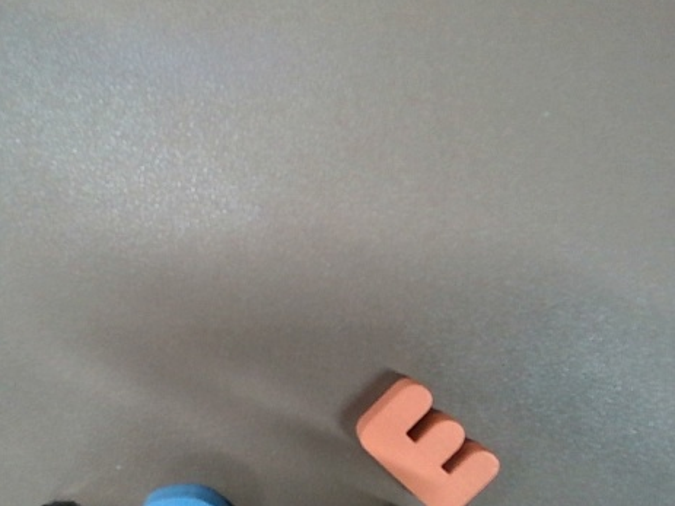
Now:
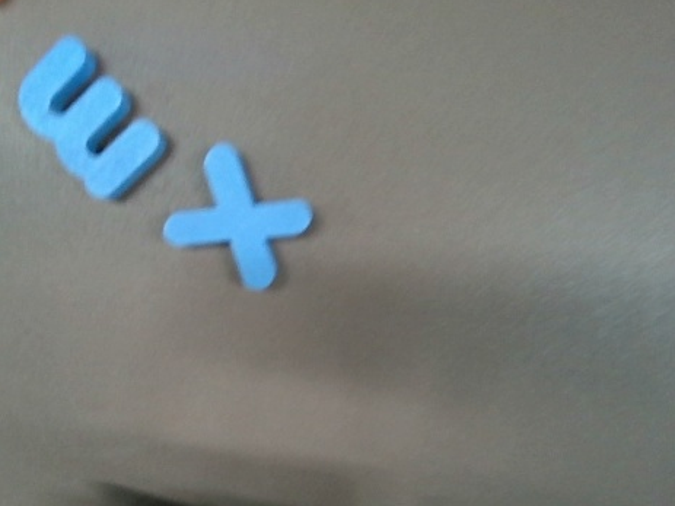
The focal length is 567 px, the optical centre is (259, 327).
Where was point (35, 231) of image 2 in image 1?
out of view
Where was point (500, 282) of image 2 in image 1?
out of view
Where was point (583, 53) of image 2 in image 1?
out of view
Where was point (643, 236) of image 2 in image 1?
out of view
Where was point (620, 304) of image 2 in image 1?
out of view
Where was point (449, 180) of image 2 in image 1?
out of view
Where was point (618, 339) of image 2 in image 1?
out of view
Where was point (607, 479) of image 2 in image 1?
out of view
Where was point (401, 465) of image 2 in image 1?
out of view
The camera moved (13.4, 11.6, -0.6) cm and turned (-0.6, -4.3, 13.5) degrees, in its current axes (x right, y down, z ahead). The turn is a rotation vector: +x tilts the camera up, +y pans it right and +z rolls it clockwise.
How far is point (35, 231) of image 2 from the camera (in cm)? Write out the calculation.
Match in image 1: out of view, so can't triangulate
Estimated depth ≈ 15.6 cm
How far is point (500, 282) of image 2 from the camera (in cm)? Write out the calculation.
Match in image 1: out of view, so can't triangulate
Estimated depth ≈ 15.0 cm
